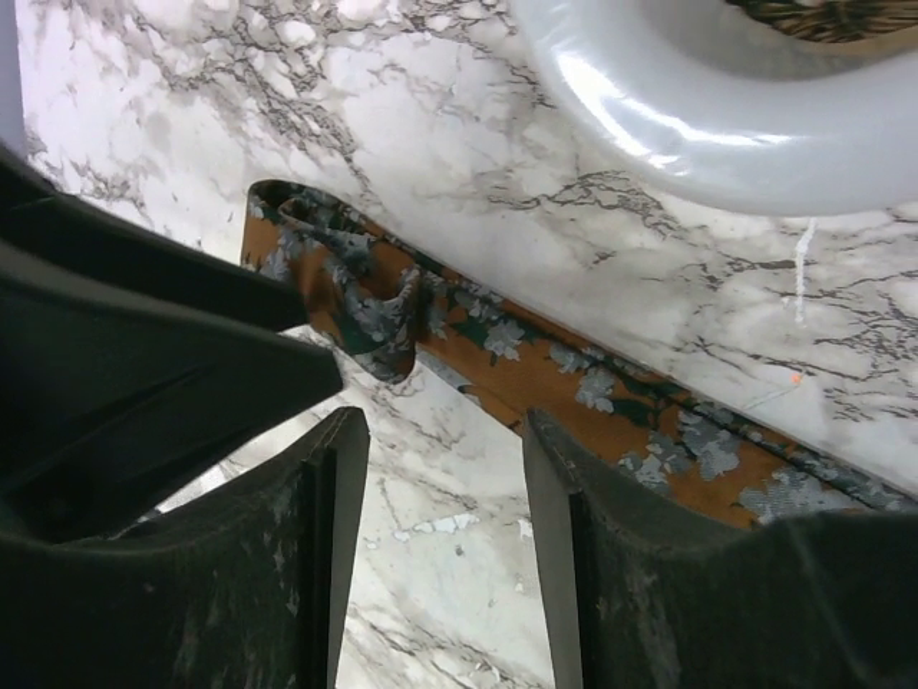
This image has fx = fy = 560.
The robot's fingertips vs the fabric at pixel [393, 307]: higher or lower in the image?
lower
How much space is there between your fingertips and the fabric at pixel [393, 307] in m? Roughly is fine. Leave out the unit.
0.05
